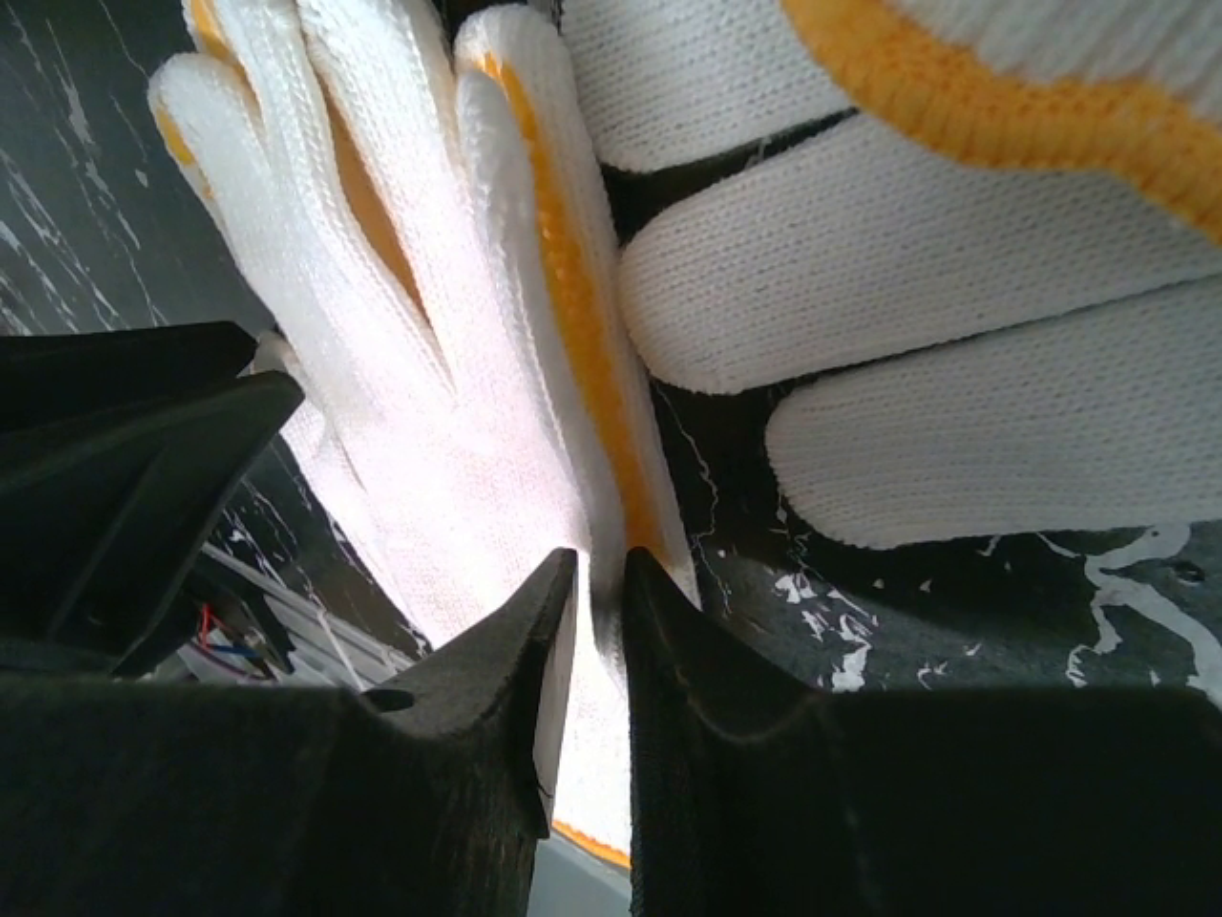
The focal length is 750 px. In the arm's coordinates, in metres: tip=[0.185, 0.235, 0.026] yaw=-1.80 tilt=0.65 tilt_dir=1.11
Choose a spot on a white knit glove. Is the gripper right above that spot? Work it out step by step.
White knit glove: pixel (854, 249)
Going straight down, the gripper lands at: (599, 565)
Gap right in the image ≈ 0.032 m
Gap up in the image ≈ 0.073 m
Image right, in the arm's axes = (cos(yaw), sin(yaw)) = (cos(-1.80), sin(-1.80)) = (-0.227, -0.974)
Image up, in the arm's axes = (-sin(yaw), cos(yaw)) = (0.974, -0.227)
Move = gap right · image right + gap up · image up = 0.032 · (-0.227, -0.974) + 0.073 · (0.974, -0.227) = (0.064, -0.048) m
Target = tip + move = (0.185, 0.235) + (0.064, -0.048) = (0.249, 0.187) m
Distance to move = √(0.064² + (-0.048)²) = 0.080 m
Lined up (within 0.02 m)? 0.080 ≥ 0.02, so no
